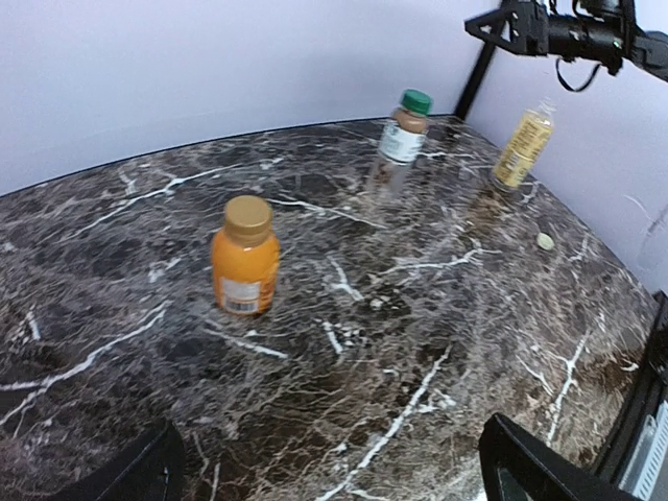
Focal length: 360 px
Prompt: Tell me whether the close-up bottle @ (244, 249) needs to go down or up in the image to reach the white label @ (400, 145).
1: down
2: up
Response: 2: up

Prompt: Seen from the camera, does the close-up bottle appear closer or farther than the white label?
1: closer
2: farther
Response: 1: closer

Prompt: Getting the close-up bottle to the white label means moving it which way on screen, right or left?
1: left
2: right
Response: 2: right

